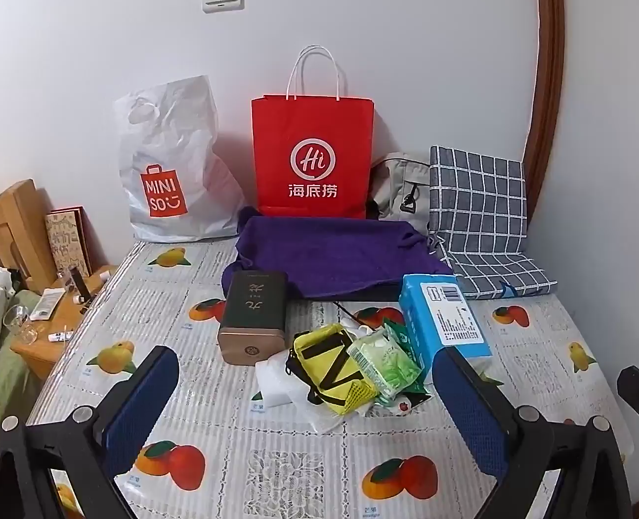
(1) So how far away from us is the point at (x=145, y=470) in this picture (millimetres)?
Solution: That's 225 mm.
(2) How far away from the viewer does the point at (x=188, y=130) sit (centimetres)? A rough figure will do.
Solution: I'd say 44 cm.
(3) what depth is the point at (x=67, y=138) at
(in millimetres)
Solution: I'd estimate 562 mm.
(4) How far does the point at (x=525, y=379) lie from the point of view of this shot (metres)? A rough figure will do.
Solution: Approximately 0.34 m.
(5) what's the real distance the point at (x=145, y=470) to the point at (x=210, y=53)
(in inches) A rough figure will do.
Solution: About 29 in apart.
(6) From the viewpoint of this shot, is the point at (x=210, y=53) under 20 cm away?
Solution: no
